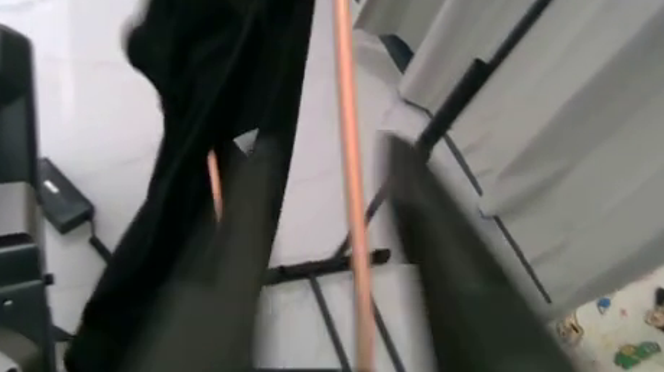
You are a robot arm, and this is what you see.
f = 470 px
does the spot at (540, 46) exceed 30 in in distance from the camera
yes
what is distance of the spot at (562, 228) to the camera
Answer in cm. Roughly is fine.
around 154 cm
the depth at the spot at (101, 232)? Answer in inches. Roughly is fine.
around 45 in
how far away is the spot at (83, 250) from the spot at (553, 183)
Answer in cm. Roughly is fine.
around 140 cm
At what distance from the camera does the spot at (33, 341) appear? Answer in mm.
around 338 mm
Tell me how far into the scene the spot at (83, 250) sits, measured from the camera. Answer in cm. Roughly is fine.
around 110 cm
